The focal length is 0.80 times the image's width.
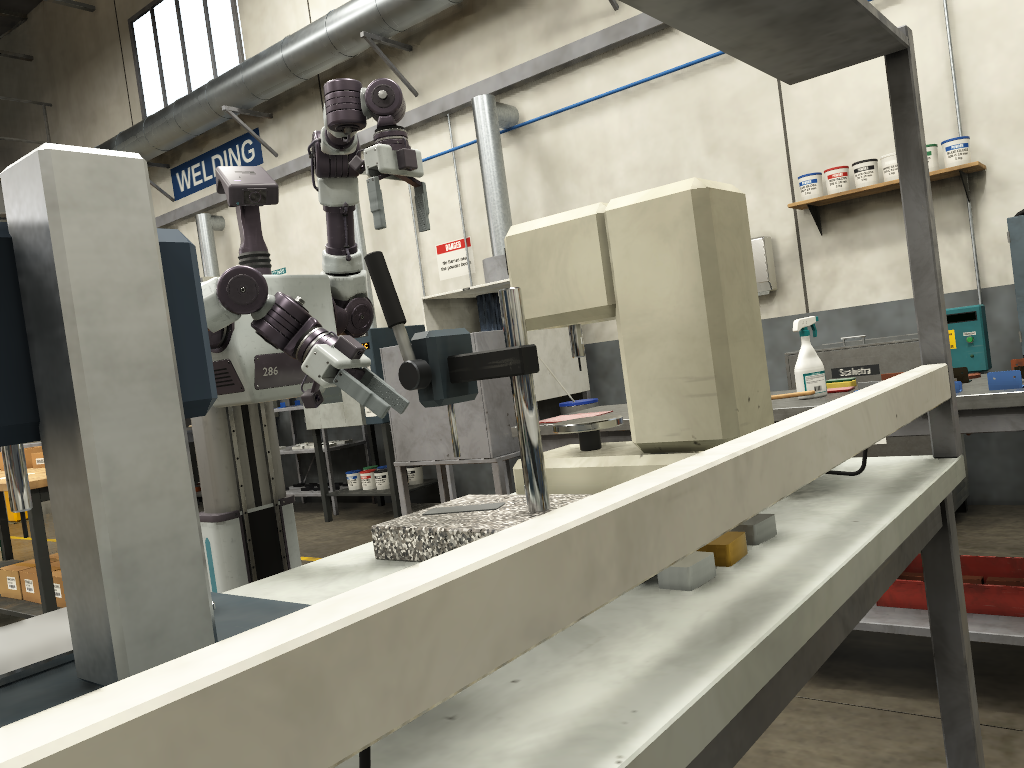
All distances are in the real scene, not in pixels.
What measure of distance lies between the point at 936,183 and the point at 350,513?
520.3 centimetres

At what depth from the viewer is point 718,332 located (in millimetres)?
1250

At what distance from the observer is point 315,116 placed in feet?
25.298

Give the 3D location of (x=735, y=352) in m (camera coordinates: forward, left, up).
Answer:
(1.269, -0.343, 0.048)

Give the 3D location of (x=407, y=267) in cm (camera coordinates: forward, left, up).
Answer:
(718.5, 90.9, 101.3)

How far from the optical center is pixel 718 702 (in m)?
0.629

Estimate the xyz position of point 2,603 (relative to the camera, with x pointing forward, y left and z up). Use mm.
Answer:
(4455, 2747, -1183)

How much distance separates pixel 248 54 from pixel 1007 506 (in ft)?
24.942

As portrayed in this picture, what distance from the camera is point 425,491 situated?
7342 millimetres

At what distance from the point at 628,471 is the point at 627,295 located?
286 millimetres

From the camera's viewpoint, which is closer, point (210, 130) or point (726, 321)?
point (726, 321)

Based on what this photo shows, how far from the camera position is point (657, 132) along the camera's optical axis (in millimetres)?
5595

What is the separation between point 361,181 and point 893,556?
6880 mm

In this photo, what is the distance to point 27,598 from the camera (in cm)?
442.0

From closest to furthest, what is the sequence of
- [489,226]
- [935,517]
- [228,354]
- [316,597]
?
[316,597]
[935,517]
[228,354]
[489,226]

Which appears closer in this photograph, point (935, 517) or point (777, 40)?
point (777, 40)

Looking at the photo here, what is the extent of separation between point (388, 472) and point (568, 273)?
528.6cm

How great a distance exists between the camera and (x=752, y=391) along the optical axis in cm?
130.7

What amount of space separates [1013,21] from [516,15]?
10.896ft

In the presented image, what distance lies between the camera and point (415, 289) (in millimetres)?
7154

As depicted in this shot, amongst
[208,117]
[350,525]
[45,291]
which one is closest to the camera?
[45,291]

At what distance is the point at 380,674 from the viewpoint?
0.375 m
